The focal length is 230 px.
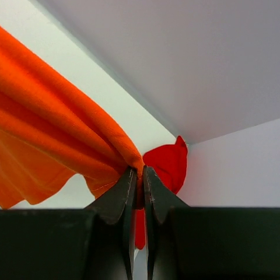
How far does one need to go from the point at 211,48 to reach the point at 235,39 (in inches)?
2.07

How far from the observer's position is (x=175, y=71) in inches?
23.30

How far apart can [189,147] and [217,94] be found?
24.5 centimetres

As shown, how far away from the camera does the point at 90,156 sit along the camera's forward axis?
0.469 ft

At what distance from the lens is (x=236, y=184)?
0.541m

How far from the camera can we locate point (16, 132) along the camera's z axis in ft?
0.422

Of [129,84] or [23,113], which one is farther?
[129,84]

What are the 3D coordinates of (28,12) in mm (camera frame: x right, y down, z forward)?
(-275, -314, 558)

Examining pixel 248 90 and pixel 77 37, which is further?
pixel 77 37

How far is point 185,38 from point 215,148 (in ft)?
1.097

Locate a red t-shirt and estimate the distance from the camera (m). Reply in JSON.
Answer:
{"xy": [165, 164], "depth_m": 0.645}

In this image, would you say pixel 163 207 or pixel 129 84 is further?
pixel 129 84

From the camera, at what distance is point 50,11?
0.594 m

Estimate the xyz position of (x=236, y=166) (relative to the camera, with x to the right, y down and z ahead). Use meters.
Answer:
(0.244, 0.068, 0.583)

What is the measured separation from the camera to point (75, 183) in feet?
1.718

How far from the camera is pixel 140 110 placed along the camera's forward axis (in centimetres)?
69.2

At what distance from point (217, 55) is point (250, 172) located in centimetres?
27.9

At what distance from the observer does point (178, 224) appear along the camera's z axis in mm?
38
